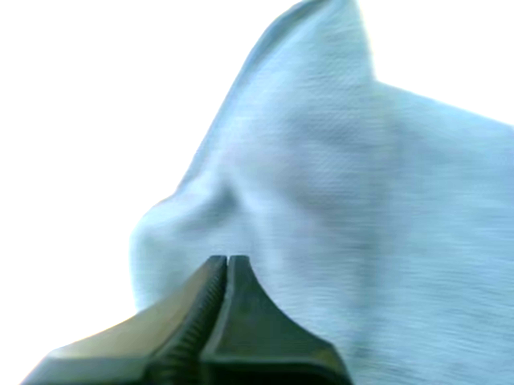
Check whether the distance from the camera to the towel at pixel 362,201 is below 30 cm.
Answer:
Yes.
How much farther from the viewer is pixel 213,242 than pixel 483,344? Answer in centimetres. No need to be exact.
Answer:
5 cm.
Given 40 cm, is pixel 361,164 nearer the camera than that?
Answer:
Yes.
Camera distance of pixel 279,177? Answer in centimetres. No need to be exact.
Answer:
20 cm.
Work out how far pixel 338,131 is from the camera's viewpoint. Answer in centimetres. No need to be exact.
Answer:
20 cm.
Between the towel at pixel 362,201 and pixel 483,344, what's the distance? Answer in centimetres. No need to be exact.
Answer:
9 cm.
